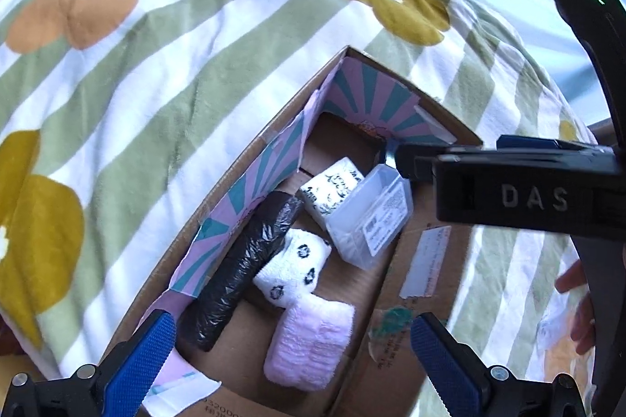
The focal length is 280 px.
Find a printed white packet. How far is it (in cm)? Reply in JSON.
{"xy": [333, 183], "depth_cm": 25.5}
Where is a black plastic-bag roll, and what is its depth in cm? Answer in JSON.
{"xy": [244, 268], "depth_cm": 21.5}
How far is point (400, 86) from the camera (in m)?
0.222
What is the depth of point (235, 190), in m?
0.171
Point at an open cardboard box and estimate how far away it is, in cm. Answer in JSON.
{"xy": [377, 315], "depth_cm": 22.9}
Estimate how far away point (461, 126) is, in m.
0.223
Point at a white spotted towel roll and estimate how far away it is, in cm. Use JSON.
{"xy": [294, 268], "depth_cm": 21.6}
